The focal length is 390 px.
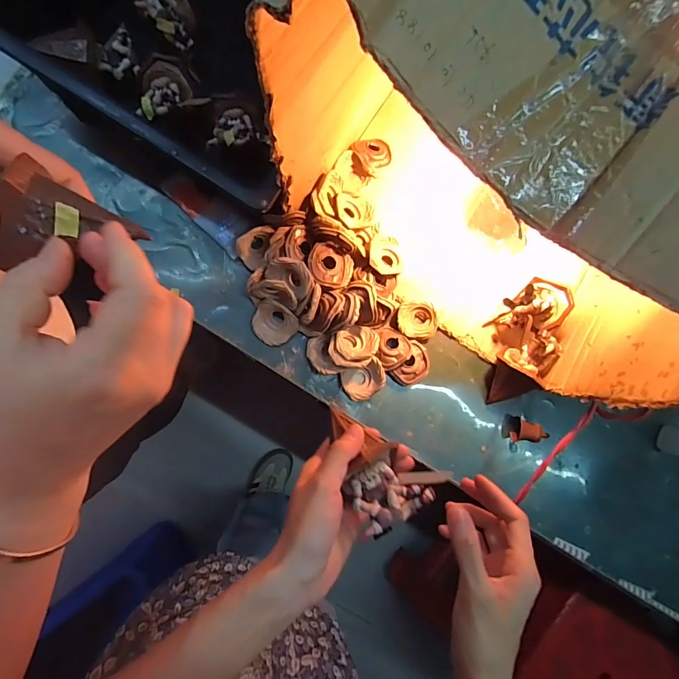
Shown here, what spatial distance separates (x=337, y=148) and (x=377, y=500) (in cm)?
36.8

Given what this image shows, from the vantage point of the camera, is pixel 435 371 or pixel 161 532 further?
pixel 161 532

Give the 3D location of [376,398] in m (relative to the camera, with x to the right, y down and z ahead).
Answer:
(0.045, 0.070, 0.471)

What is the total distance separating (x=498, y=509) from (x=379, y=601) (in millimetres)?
935

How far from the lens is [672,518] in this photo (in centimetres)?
52.0

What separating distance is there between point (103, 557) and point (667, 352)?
1093 millimetres

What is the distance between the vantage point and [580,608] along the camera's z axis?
0.701 metres

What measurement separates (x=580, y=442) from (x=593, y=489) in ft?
0.239

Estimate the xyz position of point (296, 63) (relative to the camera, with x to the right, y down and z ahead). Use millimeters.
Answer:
(-29, -187, 265)

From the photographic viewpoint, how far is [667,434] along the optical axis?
50.5 cm

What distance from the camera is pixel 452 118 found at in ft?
0.688

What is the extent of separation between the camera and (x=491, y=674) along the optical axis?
261 millimetres

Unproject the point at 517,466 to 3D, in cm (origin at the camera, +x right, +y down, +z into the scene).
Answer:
(21.8, 15.6, 48.2)

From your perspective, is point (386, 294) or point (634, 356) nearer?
point (634, 356)

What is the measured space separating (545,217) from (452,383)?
0.962 feet

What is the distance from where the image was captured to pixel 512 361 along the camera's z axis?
46.2cm

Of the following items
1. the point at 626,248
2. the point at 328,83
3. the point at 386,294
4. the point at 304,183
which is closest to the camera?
the point at 626,248

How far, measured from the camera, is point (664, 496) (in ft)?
1.717

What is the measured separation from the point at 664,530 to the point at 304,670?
50.2cm

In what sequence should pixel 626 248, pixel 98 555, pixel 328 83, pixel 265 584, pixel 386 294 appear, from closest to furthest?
pixel 626 248 < pixel 265 584 < pixel 328 83 < pixel 386 294 < pixel 98 555

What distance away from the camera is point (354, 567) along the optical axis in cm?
111.9

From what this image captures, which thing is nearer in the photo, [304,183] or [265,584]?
[265,584]

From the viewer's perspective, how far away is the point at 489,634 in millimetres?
262
